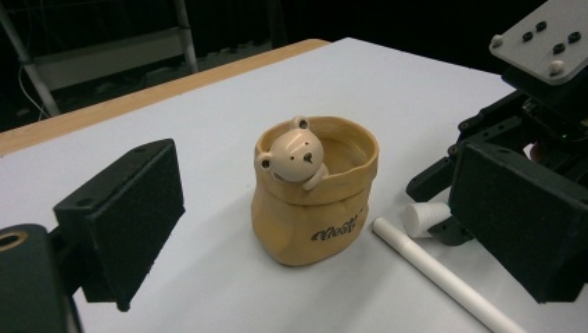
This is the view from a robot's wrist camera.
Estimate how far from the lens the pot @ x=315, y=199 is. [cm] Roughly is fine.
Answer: 17 centimeters.
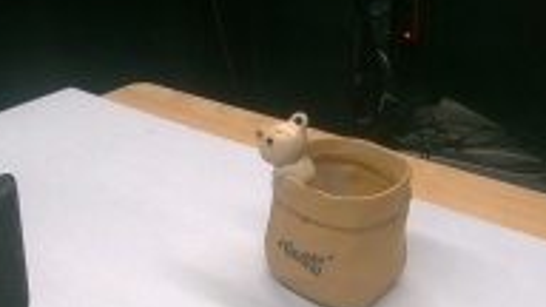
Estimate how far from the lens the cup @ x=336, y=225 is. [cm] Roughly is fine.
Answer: 33 centimeters.
